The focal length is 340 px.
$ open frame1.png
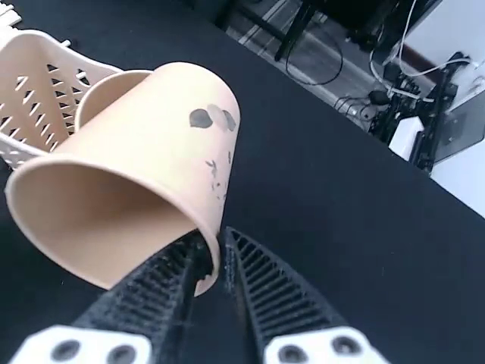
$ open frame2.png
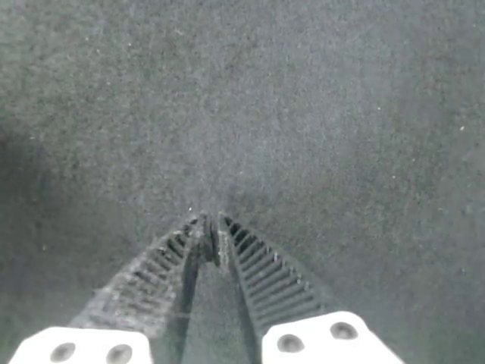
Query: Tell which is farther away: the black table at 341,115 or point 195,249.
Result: The black table at 341,115.
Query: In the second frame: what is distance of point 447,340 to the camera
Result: 14.0 cm.
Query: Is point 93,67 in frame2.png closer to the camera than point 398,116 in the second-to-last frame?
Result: Yes.
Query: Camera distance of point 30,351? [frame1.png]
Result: 7.1 cm.
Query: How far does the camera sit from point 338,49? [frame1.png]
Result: 163.3 cm.
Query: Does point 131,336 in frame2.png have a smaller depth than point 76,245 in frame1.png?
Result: Yes.
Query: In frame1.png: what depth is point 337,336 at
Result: 7.9 cm.
